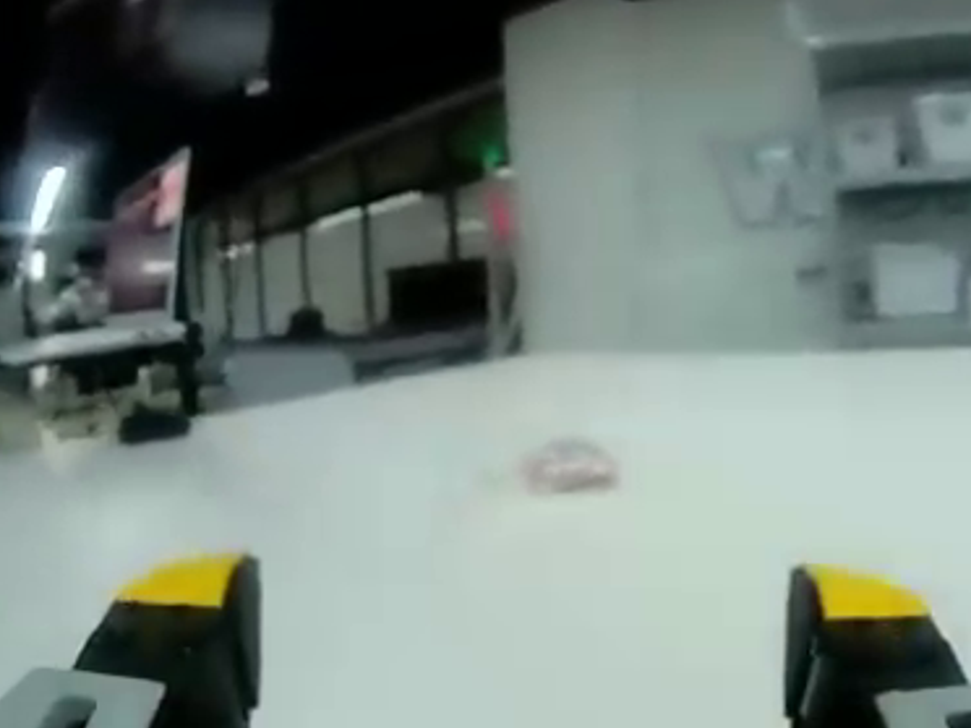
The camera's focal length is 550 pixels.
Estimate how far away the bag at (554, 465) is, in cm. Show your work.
True span ≈ 7.5 cm
Opposite edges: (520, 465), (617, 465)
Span in pixels = 617 − 520 = 97 px
Depth = focal length × true span / span in pixels = 550 × 7.5 / 97 = 42.5 cm
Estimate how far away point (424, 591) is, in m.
0.250
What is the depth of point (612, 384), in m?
0.821
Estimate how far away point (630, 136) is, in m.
2.879
